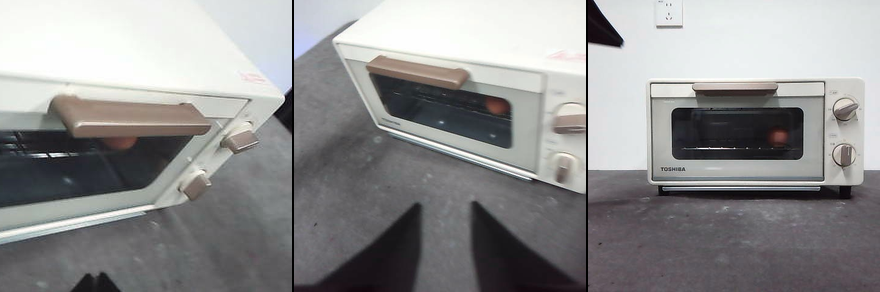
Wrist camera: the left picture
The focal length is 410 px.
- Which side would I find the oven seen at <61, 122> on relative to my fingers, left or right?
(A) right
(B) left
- (B)
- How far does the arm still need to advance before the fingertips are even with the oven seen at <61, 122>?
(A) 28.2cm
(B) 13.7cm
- (B)
